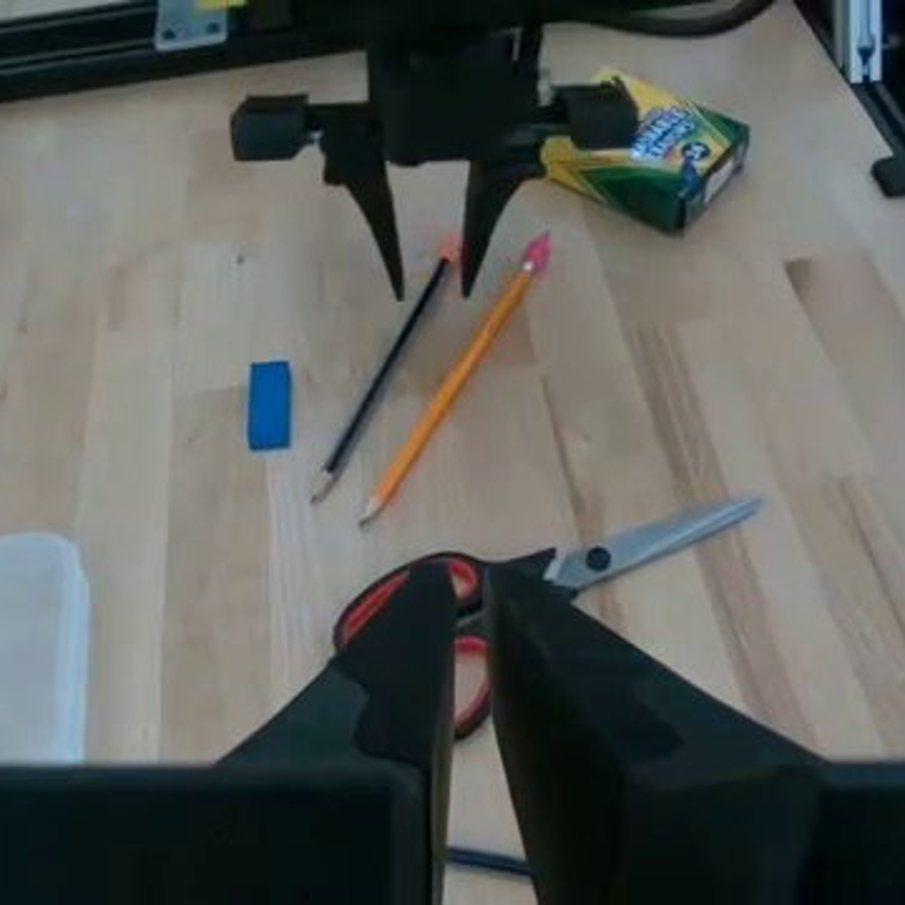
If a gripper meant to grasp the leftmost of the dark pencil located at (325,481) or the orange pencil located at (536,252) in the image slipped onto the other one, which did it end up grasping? The orange pencil.
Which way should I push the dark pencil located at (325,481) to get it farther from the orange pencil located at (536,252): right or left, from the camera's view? Left.
